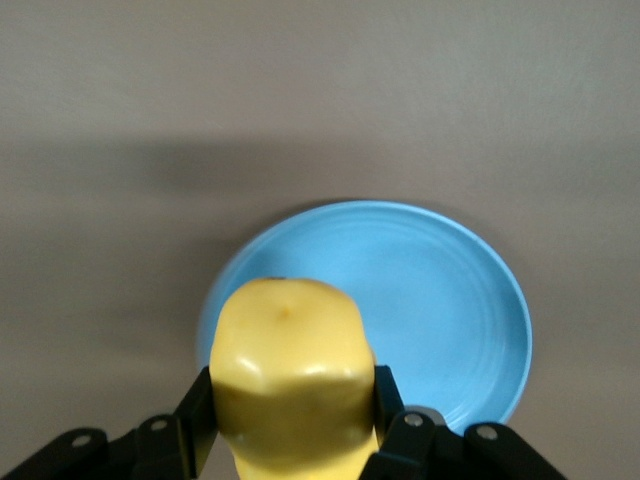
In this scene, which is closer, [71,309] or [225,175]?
[225,175]

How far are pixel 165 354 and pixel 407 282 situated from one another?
0.168 m

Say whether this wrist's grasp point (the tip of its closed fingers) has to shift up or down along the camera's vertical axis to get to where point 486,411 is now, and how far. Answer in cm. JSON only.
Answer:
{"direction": "down", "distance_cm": 4.7}

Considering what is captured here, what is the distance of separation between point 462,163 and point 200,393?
0.574ft

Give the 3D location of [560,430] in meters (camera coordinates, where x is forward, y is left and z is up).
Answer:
(0.265, -0.165, -0.131)

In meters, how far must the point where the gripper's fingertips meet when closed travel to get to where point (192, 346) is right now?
0.119

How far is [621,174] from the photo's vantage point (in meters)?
0.214

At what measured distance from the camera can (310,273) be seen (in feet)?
0.753

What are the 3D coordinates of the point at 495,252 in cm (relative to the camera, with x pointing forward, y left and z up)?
(22.9, -10.3, -0.7)

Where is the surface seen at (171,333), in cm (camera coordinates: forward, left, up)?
(25.5, 10.0, -6.1)

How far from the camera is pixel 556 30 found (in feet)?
0.639

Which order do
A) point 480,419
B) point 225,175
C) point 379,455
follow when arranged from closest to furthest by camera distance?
point 379,455 → point 225,175 → point 480,419

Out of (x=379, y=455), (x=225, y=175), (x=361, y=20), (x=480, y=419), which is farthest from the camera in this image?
(x=480, y=419)

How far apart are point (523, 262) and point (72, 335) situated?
0.969 ft

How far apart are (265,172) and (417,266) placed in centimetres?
10.3

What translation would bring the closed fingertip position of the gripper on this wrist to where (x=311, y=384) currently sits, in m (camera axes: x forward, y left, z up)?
(-0.035, -0.007, 0.012)

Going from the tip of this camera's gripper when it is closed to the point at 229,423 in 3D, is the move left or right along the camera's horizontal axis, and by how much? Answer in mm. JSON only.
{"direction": "left", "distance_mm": 22}

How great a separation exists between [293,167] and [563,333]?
0.198 m

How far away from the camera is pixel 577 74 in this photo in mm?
200

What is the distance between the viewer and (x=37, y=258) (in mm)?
243

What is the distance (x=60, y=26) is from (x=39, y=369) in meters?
0.222

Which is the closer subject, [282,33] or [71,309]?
[282,33]

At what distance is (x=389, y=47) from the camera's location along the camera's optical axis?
0.200 metres

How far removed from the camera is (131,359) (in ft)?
0.862

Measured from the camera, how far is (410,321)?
236 mm

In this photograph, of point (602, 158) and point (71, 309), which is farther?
point (71, 309)

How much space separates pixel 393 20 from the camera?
0.197 meters
